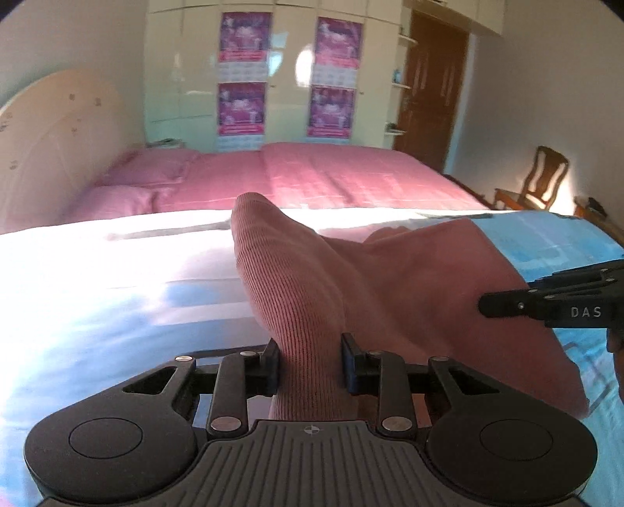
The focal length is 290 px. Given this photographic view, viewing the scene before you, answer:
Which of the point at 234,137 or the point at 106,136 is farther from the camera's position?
the point at 234,137

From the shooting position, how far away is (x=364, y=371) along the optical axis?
10.3 centimetres

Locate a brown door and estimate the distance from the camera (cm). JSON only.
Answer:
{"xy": [433, 86], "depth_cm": 249.4}

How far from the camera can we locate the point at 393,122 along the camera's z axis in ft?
8.539

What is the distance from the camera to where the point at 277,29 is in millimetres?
1592

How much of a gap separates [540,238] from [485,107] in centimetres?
292.5

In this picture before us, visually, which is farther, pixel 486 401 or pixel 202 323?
pixel 202 323

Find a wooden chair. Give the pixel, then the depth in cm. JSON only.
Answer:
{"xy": [542, 179], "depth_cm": 199.8}

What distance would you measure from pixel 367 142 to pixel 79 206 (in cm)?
225.5

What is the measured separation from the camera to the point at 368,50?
6.018 ft

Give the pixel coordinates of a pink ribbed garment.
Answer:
[390, 281]

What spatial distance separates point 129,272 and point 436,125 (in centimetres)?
342.7

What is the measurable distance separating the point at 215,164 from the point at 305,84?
1102 millimetres

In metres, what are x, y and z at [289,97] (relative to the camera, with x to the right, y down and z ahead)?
(-0.170, -1.386, 1.979)

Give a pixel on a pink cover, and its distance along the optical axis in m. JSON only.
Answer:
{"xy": [332, 176], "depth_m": 1.267}

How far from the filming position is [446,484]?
0.042 meters

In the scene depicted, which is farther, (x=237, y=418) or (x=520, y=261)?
(x=520, y=261)

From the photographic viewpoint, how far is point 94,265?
1.110ft

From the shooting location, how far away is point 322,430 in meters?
0.061

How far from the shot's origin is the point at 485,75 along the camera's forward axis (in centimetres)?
227.6

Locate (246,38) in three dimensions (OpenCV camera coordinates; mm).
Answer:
(-471, -1728, 1587)
